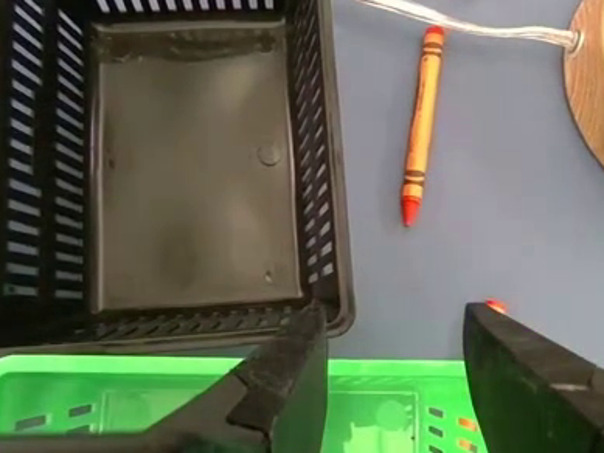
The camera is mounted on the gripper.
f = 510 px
Q: Sliding the black tray at <162, 157> straight sideways out of the frame, which way is the shorter trip, right or left?
A: left
Q: On which side should I place a label so it stays clear of the orange crayon at <421, 120>, right or left?
A: left
